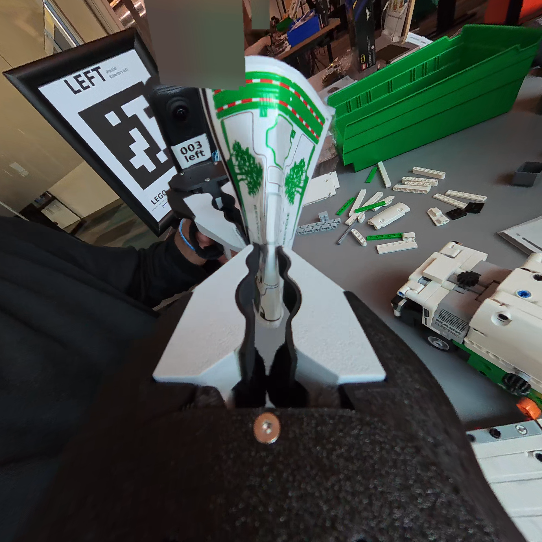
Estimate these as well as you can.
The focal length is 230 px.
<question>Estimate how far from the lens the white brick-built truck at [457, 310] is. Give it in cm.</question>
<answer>Roughly 17.8cm</answer>
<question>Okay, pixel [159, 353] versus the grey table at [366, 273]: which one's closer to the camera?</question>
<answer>Pixel [159, 353]</answer>
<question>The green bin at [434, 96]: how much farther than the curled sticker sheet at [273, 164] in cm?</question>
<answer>Roughly 24.8cm</answer>
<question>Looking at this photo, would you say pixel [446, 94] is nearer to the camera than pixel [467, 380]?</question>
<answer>No</answer>
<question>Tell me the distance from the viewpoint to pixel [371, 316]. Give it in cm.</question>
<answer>Roughly 8.3cm</answer>
